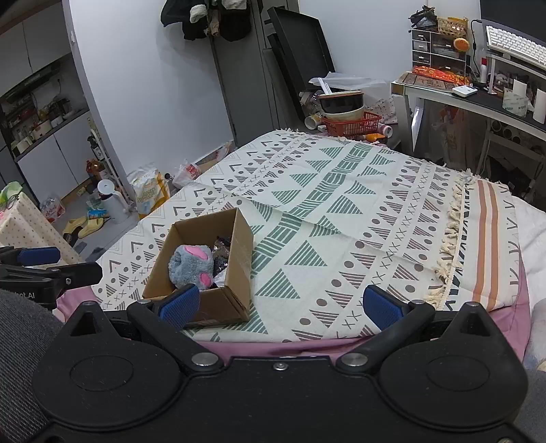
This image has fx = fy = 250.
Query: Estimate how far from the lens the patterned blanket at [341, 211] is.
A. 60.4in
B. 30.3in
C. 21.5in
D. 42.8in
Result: C
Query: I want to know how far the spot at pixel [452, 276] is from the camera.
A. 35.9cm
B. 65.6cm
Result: A
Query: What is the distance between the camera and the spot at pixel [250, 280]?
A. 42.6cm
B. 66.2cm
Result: A
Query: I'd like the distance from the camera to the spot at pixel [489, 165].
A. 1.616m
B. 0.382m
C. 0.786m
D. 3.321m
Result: C
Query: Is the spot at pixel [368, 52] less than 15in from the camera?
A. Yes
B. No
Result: B
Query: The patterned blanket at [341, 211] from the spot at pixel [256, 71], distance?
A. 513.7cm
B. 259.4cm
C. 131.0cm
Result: C
